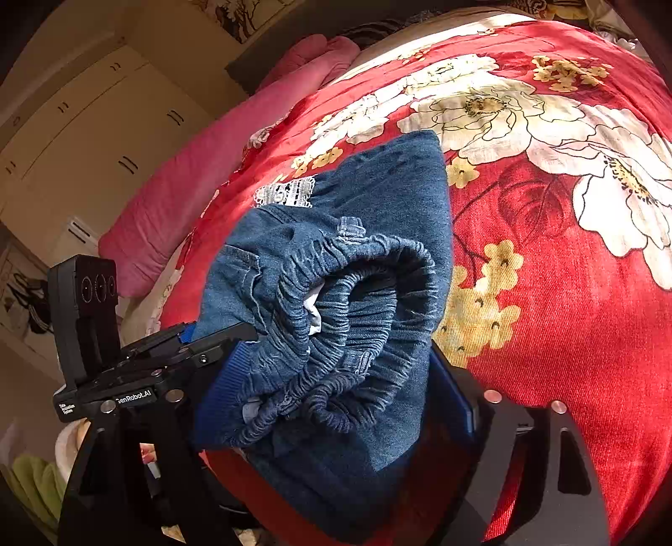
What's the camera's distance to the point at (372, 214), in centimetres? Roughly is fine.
From the viewpoint of this photo, the point at (372, 214) is 14 cm away.
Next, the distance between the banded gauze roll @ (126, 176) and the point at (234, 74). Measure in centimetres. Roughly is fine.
I can't spot any banded gauze roll.
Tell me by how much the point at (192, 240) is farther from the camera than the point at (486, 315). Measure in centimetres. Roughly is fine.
The front-to-back separation from the point at (486, 315) back to the point at (192, 240) is 39 cm.
